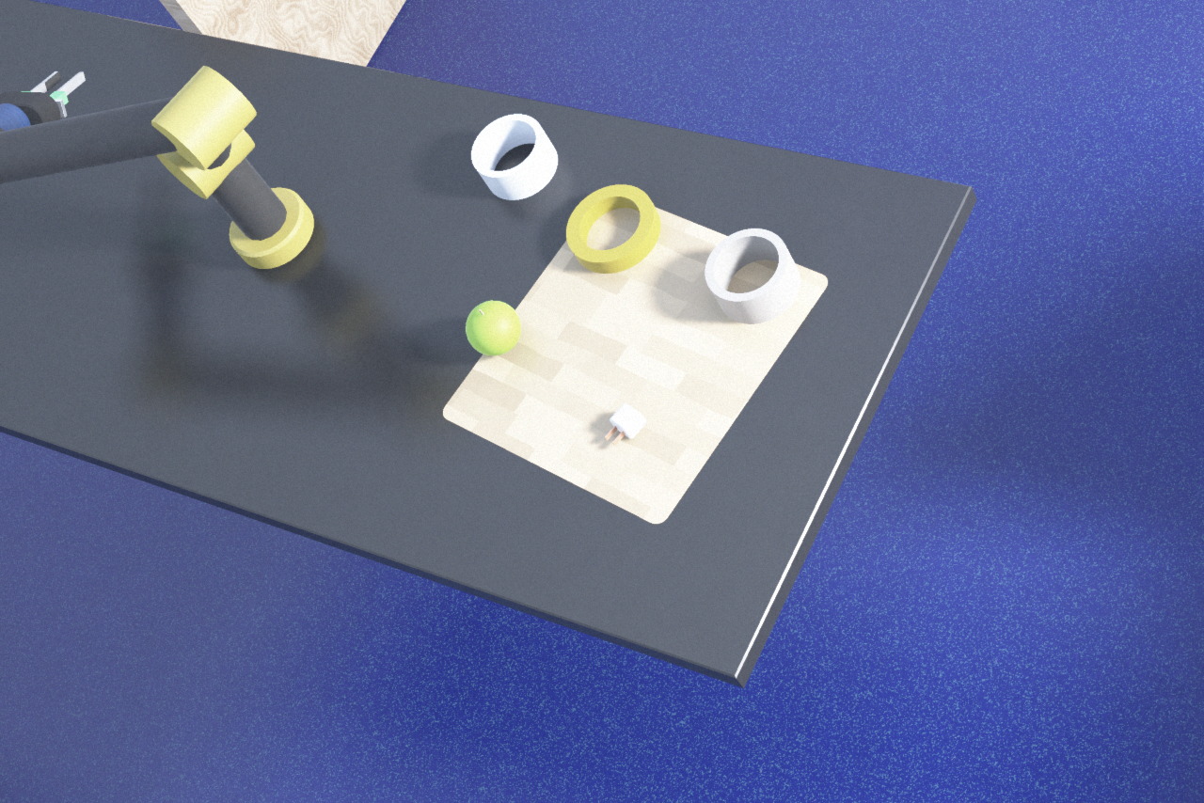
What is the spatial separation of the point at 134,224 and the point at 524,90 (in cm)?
113.3

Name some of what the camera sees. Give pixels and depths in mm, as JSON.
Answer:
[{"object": "plug", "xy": [625, 423], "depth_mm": 2466}]

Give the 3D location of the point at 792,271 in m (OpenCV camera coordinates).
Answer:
(0.211, -0.144, 2.479)

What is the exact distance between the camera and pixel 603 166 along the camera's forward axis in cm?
269.8

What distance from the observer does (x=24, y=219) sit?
9.927 ft

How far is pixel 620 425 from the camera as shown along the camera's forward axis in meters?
2.467

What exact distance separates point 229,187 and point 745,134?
1.211 meters

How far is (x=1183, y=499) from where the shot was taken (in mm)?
3074

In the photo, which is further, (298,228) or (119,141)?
(298,228)

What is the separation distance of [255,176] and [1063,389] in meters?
1.222

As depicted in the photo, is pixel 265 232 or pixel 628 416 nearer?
pixel 628 416

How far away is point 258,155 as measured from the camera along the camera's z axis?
2925 mm

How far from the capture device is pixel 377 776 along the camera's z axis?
3316 millimetres

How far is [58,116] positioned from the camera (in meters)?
2.857

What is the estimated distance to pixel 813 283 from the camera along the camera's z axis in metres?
2.497

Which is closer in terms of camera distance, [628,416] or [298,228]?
[628,416]

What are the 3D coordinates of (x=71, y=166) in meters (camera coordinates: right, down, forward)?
(-0.620, -0.275, 2.624)

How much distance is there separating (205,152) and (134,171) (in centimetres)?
53.0
